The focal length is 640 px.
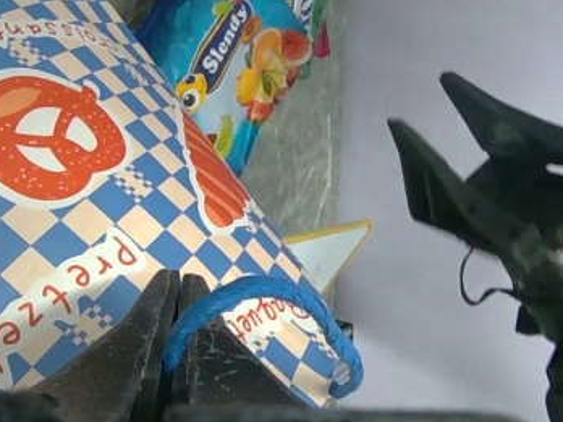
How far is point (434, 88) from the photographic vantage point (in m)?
0.865

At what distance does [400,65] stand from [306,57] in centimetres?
31.3

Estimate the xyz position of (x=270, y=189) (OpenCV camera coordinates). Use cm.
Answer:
(-1.4, -2.5, 75.6)

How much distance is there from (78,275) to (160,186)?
47mm

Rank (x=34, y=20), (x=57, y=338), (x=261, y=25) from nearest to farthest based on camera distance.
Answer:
(x=57, y=338)
(x=34, y=20)
(x=261, y=25)

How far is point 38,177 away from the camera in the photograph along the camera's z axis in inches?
7.31

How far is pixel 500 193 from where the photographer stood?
1.471 feet

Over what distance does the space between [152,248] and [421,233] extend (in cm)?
75.0

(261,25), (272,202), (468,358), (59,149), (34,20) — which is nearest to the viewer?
(59,149)

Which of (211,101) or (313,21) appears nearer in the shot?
(211,101)

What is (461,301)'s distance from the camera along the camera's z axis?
88.9 cm

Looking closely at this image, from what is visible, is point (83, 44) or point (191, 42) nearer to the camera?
point (83, 44)

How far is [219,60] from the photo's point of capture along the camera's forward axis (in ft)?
1.734

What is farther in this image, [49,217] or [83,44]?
[83,44]

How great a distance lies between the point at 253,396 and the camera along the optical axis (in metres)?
0.079

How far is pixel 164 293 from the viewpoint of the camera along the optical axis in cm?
12.6

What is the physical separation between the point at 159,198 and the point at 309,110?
62.4cm

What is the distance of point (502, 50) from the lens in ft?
2.668

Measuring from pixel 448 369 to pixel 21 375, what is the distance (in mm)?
834

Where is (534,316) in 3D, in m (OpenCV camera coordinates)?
(0.180, 0.075, 0.475)

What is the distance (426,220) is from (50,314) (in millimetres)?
344

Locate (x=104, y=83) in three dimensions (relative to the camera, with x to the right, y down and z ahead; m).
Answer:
(-0.065, -0.047, 0.225)

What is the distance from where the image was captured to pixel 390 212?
0.924 meters
